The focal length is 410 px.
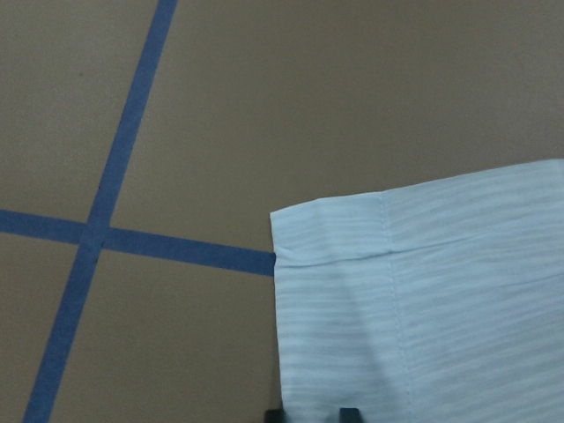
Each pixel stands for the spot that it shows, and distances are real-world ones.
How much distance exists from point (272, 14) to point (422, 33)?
7.7cm

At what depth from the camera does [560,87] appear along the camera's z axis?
0.196 m

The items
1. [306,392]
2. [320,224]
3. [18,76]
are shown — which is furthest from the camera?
[18,76]

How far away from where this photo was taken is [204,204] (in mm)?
179

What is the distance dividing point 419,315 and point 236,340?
7.2cm

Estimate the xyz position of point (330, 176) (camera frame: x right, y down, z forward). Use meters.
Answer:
(0.022, -0.017, 0.182)

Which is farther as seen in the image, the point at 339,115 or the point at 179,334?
the point at 339,115

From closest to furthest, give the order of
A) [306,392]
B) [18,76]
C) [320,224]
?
[306,392] → [320,224] → [18,76]

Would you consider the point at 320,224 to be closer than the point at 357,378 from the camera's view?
No

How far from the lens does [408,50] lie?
0.204 metres

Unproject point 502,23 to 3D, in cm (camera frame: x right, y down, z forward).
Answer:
(11.3, -9.7, 20.9)

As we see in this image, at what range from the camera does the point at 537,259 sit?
0.550ft

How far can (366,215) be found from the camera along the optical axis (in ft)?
0.576

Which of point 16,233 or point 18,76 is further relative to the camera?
point 18,76

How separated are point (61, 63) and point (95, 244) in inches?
3.82

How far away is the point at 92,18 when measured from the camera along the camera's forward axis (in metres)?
0.212

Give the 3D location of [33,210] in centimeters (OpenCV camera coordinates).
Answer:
(-10.8, -0.2, 17.9)

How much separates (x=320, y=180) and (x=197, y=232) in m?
0.058

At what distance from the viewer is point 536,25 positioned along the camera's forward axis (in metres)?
0.208

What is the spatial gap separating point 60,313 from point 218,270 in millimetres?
65

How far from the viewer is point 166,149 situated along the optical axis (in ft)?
0.615

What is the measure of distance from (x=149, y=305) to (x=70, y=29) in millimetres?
149

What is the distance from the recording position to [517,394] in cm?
15.2
